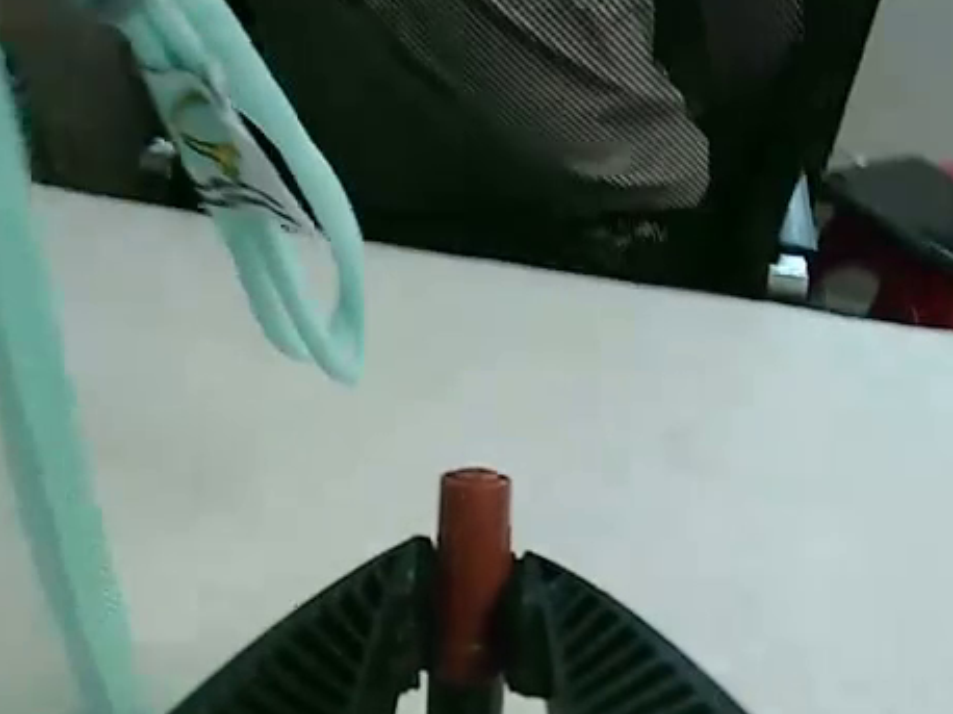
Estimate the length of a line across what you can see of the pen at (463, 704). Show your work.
Real size ≈ 1.0 cm
Edge pixels: (429, 703), (500, 707)
Size in the image = √((500 - 429)² + (707 - 703)²) = 71 px
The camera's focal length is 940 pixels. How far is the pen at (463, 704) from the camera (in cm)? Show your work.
Depth = focal length · real size / size in the image = 940 · 1.0 / 71 = 13.2 cm
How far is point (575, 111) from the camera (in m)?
0.680
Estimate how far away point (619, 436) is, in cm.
35.1
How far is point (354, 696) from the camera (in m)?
0.101
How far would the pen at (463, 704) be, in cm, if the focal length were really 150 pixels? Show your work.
Depth = focal length · real size / size in the image = 150 · 1.0 / 71 = 2.1 cm
